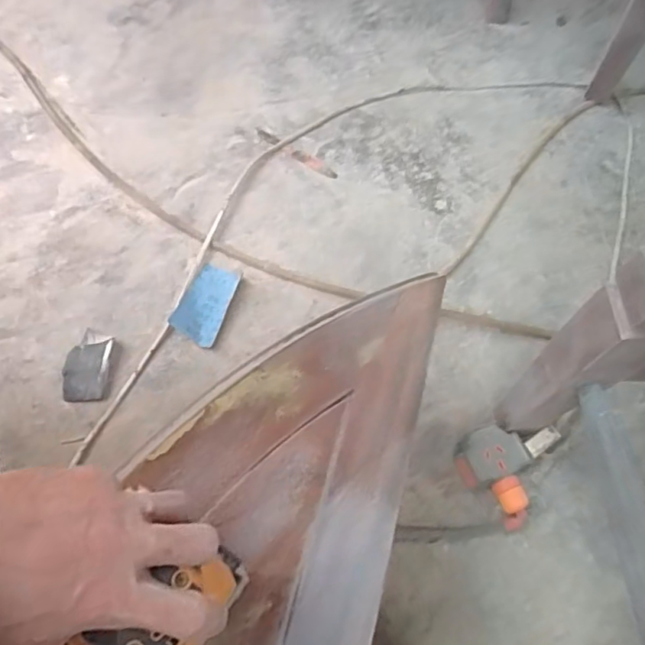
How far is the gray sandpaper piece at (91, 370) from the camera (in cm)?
71.4
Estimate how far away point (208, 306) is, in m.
0.771
